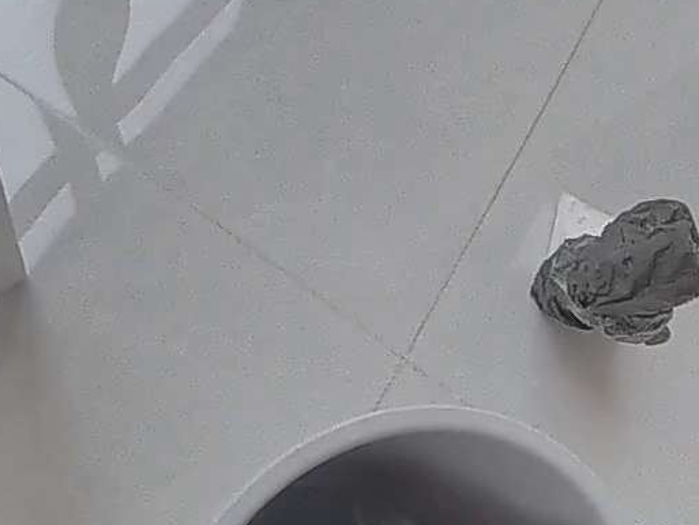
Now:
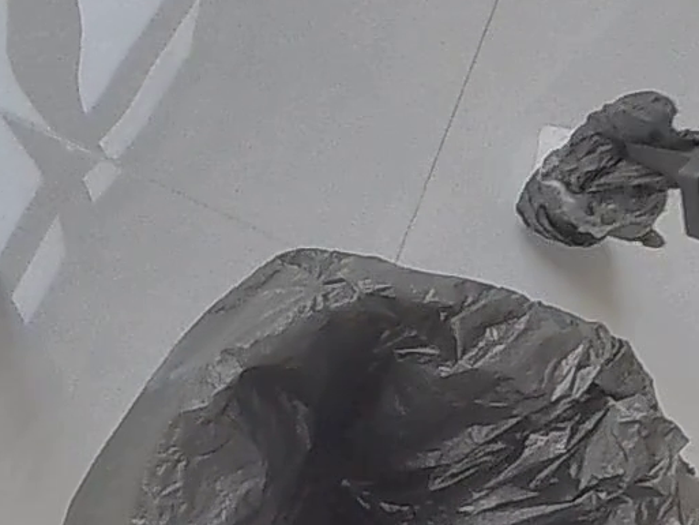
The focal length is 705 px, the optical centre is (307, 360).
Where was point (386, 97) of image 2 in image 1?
[435, 155]
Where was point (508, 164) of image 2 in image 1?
[530, 238]
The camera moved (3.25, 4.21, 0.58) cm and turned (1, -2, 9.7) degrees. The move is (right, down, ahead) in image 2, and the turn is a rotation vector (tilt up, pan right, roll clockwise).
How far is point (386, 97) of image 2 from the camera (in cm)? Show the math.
Same point in image 1: (435, 155)
Lens distortion: too large to triangulate
Depth by eye ≈ 57.9 cm
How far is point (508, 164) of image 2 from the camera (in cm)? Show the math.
Same point in image 1: (530, 238)
Lens distortion: too large to triangulate
Depth by eye ≈ 59.3 cm
